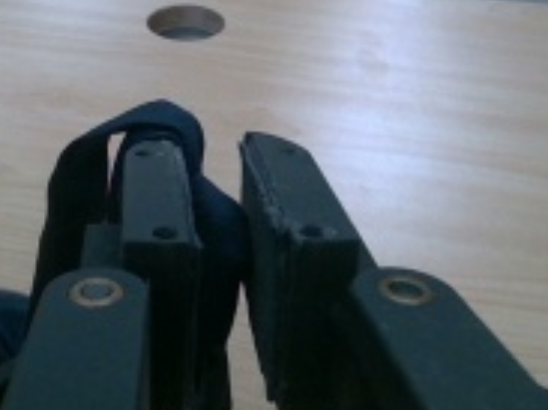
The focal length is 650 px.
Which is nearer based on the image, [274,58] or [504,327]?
[504,327]

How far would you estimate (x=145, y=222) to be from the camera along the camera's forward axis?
78 millimetres

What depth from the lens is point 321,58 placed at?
38.1 cm

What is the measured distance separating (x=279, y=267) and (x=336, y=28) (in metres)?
0.35

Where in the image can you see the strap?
(151, 121)

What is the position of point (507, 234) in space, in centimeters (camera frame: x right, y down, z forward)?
(9.3, 1.1, 28.8)

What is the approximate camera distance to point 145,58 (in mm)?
365

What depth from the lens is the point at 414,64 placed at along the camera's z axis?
38.6cm

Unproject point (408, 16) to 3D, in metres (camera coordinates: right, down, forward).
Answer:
(0.085, -0.122, 0.431)

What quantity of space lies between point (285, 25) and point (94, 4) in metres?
0.13

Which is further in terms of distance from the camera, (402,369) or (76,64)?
(76,64)

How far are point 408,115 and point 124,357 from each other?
0.995 ft

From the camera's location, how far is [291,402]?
85 mm

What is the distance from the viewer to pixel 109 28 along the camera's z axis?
38.6cm

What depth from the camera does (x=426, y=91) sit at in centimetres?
36.6

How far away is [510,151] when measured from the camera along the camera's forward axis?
0.33 meters

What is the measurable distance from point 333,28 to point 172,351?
35.7cm

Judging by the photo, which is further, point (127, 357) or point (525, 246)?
point (525, 246)
